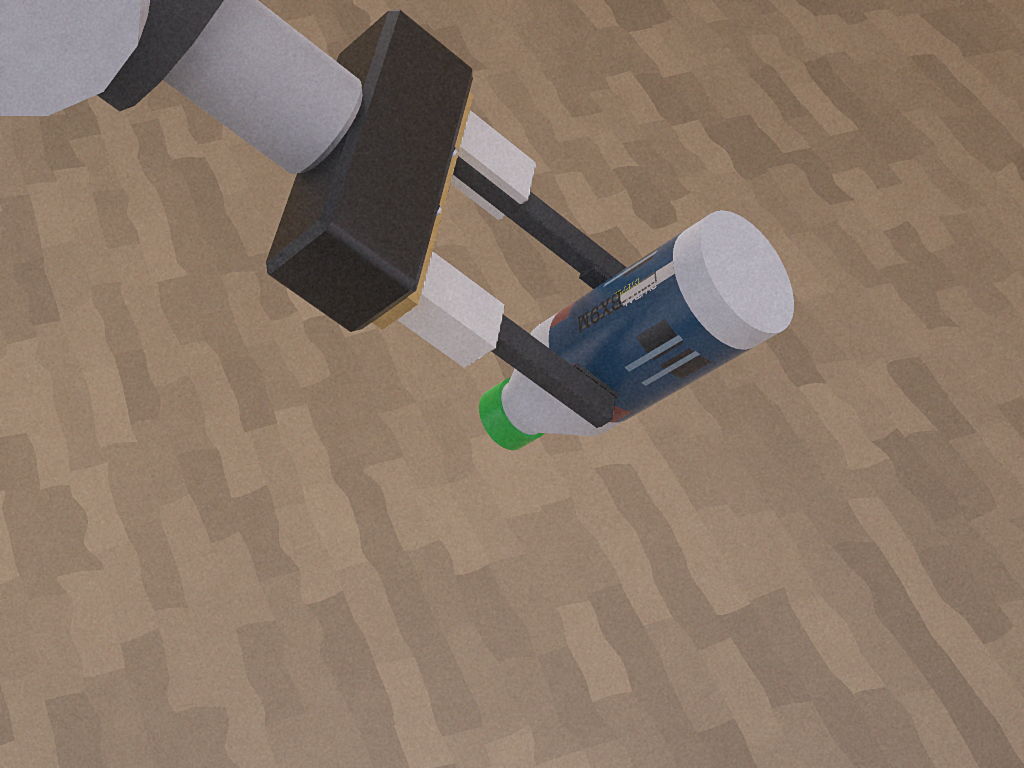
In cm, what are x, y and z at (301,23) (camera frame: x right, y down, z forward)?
(-36.8, -63.0, 306.2)

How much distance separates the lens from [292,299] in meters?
2.531

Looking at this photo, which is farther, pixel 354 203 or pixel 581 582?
pixel 581 582

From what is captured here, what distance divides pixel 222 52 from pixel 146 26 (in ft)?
0.115

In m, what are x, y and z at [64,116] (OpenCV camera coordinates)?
(-0.731, -0.437, 2.863)

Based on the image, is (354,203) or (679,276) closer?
(354,203)

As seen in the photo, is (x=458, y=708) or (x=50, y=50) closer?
(x=50, y=50)

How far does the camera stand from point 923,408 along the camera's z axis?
93.02 inches

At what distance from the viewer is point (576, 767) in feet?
6.410

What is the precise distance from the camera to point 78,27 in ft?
1.911

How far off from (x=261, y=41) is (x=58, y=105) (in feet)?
0.255

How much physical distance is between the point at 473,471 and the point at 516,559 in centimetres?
16.0

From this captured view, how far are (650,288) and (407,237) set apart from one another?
10.6 cm

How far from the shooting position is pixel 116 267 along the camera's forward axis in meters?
2.585

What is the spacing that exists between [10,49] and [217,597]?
1.598 meters

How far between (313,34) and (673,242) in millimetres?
2437

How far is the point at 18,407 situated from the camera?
237.2 centimetres

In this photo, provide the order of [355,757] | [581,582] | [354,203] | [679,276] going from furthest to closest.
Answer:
1. [581,582]
2. [355,757]
3. [679,276]
4. [354,203]

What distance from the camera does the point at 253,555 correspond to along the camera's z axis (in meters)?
2.180

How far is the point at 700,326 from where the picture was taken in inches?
26.93

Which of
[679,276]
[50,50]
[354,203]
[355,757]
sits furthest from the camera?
[355,757]

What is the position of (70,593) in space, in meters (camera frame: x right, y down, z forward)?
(-0.538, 0.256, 2.138)

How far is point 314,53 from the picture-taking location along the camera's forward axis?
0.651 meters
